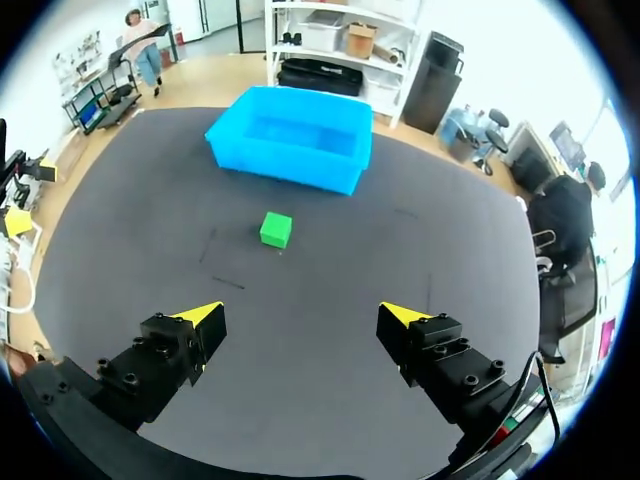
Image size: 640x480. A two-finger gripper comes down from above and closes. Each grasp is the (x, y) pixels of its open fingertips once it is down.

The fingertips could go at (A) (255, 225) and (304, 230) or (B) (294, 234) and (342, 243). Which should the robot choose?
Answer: A

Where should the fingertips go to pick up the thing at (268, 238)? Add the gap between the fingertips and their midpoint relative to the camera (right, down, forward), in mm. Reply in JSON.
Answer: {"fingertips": [[257, 228], [297, 239]], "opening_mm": 52, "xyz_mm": [-39, 1, 262]}

